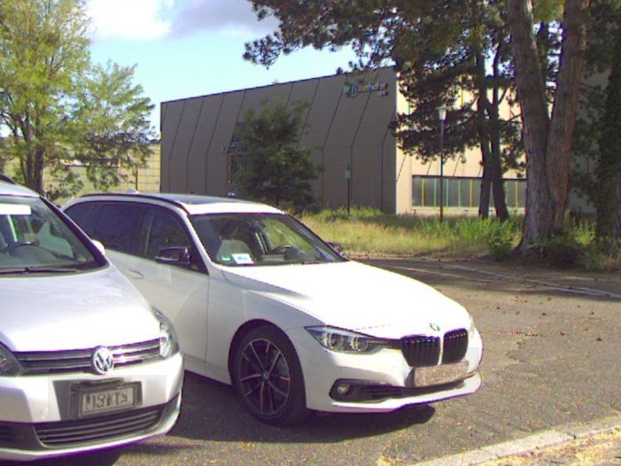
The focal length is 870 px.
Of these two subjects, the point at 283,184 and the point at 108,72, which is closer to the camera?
the point at 108,72

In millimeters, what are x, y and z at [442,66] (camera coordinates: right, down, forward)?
(6084, -7727, 43666)

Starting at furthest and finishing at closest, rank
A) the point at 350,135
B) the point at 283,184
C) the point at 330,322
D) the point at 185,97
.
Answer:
1. the point at 185,97
2. the point at 350,135
3. the point at 283,184
4. the point at 330,322

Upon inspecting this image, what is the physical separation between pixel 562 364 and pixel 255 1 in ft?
31.9

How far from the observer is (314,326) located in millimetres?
5827

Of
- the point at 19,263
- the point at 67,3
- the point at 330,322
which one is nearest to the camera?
the point at 19,263

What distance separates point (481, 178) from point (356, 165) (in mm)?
14326

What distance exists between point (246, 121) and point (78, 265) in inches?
1742

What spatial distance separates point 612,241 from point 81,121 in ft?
92.8

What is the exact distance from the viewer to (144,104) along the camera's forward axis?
44215 millimetres

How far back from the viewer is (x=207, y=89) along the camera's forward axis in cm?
7324

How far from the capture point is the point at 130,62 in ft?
144

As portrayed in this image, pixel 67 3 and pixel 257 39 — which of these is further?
pixel 67 3

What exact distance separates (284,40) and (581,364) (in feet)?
41.3

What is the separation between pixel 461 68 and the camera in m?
43.0

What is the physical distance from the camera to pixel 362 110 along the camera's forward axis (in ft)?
201

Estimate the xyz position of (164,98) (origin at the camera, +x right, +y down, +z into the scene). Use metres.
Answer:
(-13.18, -11.64, 77.60)

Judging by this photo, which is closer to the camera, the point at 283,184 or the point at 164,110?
the point at 283,184

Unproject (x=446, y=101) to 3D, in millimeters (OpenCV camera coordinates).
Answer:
(6836, -6642, 47682)

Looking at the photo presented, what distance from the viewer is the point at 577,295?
13643 millimetres

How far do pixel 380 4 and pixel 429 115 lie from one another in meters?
31.4

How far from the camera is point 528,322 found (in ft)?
35.7

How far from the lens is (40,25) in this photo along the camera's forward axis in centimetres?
4127
